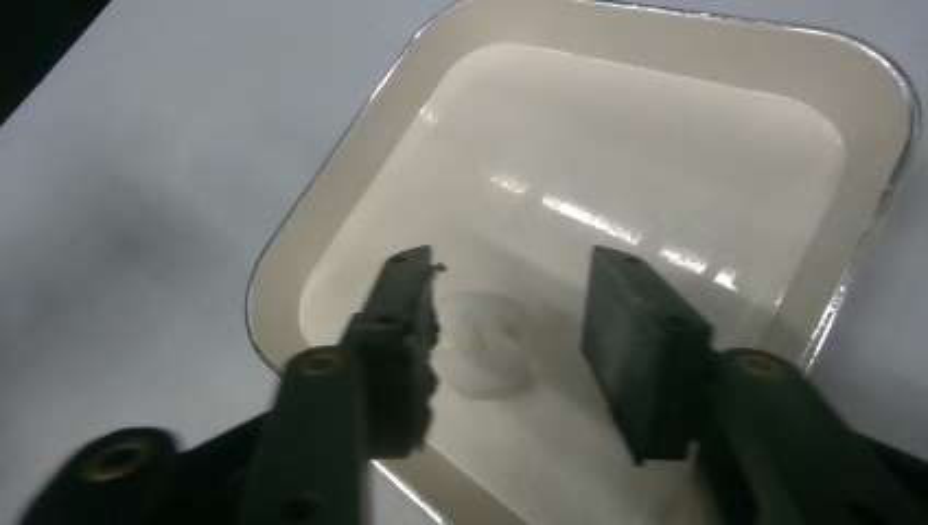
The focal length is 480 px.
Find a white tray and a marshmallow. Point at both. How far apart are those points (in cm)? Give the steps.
White tray: at (327, 219), depth ≈ 17.2 cm
Marshmallow: at (482, 355), depth ≈ 13.8 cm
Difference in the image plane ≈ 6.9 cm
Depth difference = 17.2 − 13.8 = 3.4 cm
Distance = √(difference in the image plane² + depth difference²) = √(6.9² + 3.4²) = 7.7 cm
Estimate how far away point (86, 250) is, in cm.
24.2
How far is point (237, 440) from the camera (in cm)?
6.5
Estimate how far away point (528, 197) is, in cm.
15.3
